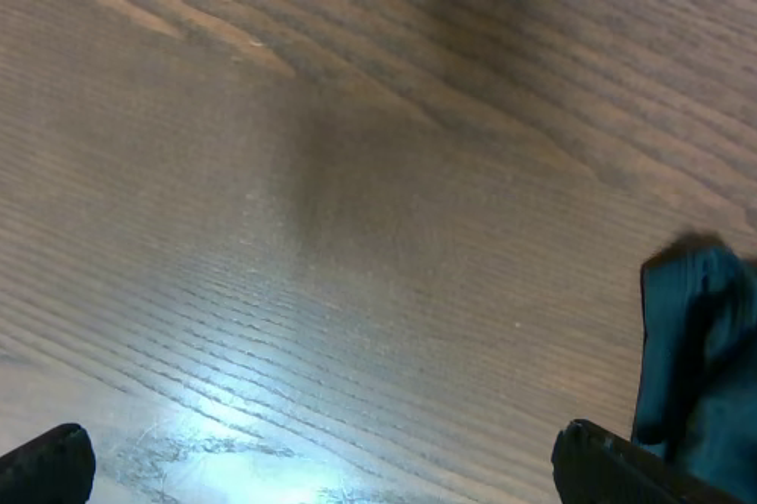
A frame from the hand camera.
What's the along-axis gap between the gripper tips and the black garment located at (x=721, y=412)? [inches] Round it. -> approximately 5 in
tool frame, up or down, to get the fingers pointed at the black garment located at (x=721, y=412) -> down
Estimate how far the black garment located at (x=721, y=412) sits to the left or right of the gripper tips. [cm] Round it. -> right 20 cm
